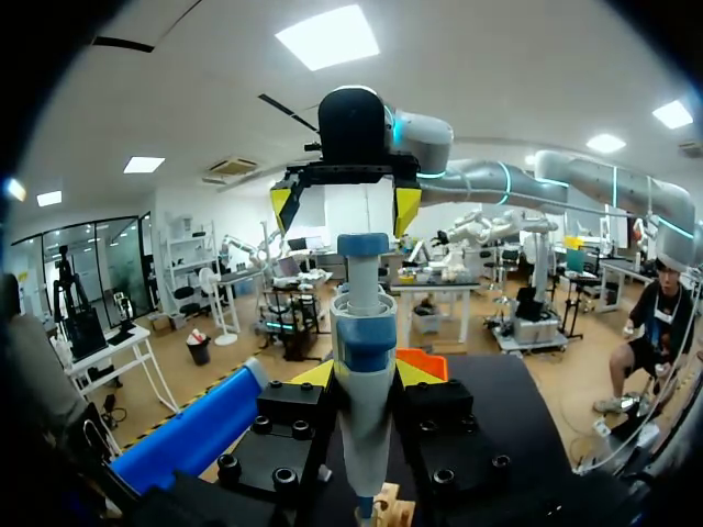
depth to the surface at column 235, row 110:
1.7 m.
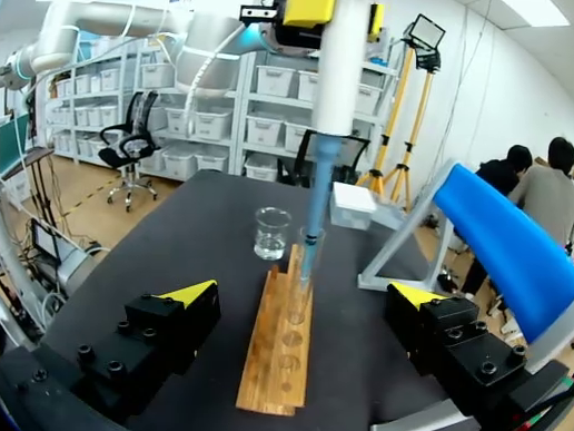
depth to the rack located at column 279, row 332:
0.2 m.
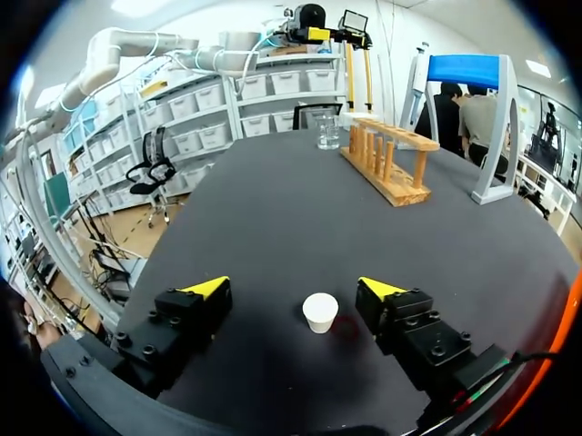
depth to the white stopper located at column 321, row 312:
0.1 m.
